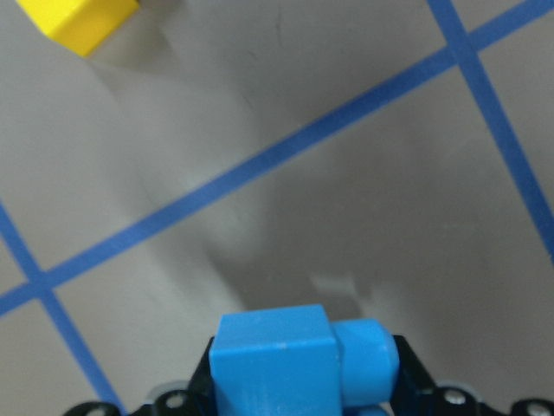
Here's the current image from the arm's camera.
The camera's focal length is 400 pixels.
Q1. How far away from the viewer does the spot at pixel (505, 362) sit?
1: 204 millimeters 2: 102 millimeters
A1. 1: 204 millimeters

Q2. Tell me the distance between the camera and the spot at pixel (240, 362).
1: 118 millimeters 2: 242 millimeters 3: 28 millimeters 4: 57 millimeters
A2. 1: 118 millimeters

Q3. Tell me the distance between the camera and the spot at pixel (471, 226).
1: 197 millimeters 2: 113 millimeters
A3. 1: 197 millimeters

